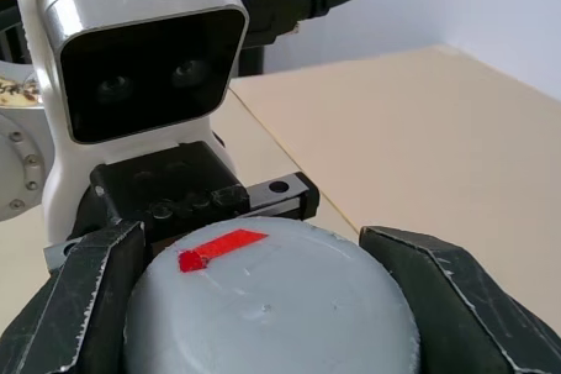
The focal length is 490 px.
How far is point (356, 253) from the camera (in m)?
0.088
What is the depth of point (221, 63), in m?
0.120
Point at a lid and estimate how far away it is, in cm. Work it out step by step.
Pixel: (269, 335)
Opposite edges: (125, 331), (418, 341)
Size in the image = √((418 − 125)² + (341 − 331)²) = 293 px
Real size ≈ 4.5 cm
Depth = focal length × real size ÷ size in the image = 490 × 4.5 ÷ 293 = 7.5 cm
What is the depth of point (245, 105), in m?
0.633
